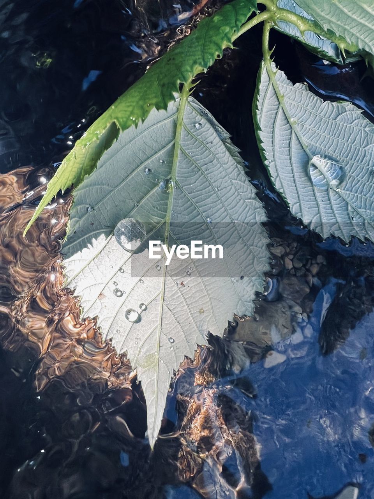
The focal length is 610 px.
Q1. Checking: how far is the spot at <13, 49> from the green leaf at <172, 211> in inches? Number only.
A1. 2.7

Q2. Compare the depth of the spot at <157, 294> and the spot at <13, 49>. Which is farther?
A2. spot at <13, 49>

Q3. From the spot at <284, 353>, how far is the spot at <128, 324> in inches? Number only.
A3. 1.8

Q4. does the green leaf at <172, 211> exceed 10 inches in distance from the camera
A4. No

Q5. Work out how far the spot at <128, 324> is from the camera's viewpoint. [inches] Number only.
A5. 5.6

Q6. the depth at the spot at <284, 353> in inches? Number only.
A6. 6.4

